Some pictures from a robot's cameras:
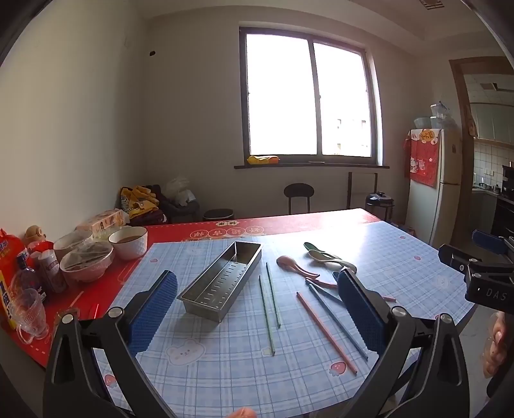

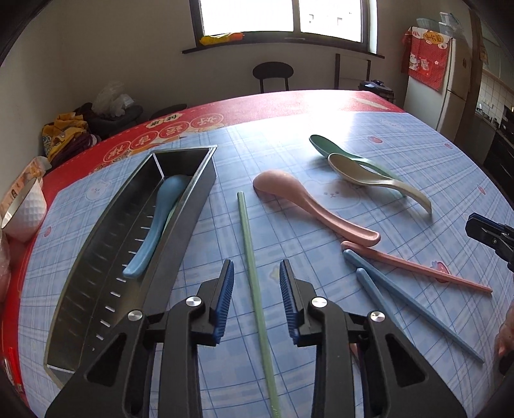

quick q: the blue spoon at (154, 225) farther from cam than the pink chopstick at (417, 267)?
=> Yes
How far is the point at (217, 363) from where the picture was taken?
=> 10.5cm
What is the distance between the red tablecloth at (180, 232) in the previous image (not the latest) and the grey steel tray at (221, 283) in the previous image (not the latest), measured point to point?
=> 41.1cm
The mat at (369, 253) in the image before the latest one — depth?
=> 52.8cm
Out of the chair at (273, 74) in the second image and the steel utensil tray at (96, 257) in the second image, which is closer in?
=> The steel utensil tray
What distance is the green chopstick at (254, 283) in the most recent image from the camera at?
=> 14.5cm
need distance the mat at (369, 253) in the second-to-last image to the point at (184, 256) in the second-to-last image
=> 57.5cm
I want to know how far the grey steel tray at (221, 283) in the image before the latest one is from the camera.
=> 45.1cm
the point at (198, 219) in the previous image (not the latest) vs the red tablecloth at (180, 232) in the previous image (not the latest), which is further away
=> The point at (198, 219) in the previous image (not the latest)
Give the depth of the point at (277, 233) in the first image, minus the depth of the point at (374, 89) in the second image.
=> -18.6cm
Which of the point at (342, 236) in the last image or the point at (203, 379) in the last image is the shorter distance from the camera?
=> The point at (203, 379) in the last image
